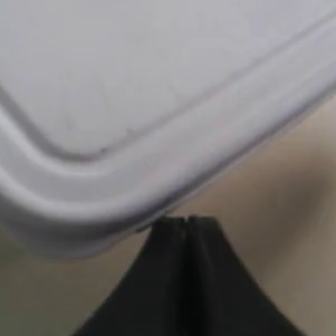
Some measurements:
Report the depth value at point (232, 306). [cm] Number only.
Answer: 8.3
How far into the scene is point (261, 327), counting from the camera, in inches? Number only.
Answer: 3.1
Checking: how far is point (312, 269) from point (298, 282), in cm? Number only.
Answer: 0.7
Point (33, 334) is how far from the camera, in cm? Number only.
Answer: 15.9
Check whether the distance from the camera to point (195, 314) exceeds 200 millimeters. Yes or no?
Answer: no
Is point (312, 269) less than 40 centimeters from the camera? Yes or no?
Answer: yes
